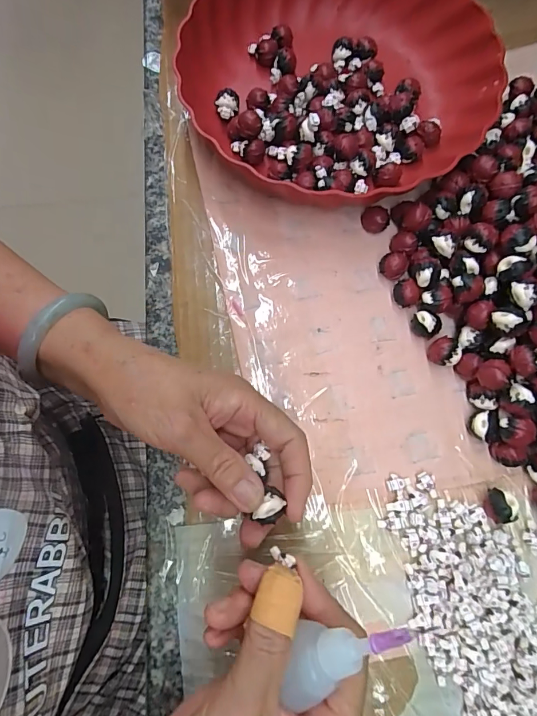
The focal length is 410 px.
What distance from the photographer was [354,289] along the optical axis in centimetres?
31.9

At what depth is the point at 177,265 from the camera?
0.319m

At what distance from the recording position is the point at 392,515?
10.75 inches

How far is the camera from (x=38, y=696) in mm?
192

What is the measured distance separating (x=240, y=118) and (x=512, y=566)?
1.185ft

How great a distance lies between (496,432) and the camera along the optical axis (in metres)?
0.279

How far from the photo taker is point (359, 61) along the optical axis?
0.365 m

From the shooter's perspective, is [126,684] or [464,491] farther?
[126,684]

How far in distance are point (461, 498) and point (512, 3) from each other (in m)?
0.480

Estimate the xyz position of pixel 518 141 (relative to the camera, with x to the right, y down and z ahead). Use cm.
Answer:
(18.9, -16.5, 32.0)

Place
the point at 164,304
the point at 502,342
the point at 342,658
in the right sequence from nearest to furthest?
the point at 342,658, the point at 502,342, the point at 164,304

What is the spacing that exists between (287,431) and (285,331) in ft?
0.318

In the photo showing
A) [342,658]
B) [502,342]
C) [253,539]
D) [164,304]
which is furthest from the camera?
[164,304]

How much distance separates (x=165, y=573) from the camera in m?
0.270

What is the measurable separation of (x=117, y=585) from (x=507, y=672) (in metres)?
0.259

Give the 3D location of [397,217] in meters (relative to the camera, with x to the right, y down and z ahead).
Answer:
(0.100, -0.111, 0.327)

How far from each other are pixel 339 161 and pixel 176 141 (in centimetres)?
14.2

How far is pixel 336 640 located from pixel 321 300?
0.695ft

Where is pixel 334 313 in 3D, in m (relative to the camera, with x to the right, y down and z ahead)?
(0.048, -0.034, 0.312)

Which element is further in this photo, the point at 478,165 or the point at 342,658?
the point at 478,165

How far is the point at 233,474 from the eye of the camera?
0.718 ft

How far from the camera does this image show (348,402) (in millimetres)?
296

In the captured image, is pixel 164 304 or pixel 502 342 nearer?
pixel 502 342
